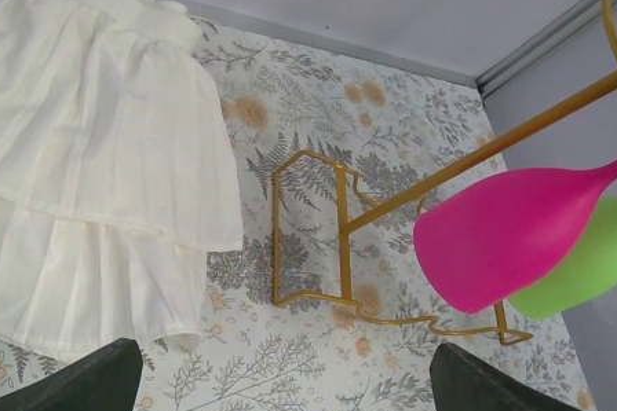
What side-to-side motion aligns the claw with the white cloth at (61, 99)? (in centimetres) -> 17.4 cm to the left
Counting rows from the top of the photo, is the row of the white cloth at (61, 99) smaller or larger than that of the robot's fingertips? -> smaller
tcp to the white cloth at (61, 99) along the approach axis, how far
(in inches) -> 11.5 in
